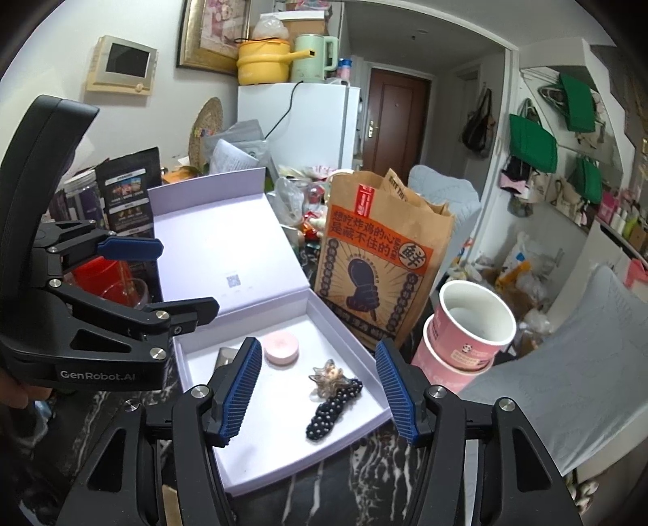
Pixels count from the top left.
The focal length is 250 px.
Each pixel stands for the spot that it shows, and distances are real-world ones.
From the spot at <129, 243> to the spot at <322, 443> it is 28cm.
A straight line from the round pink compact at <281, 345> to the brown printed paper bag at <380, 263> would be 17cm long.
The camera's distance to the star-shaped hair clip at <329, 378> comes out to 28cm.
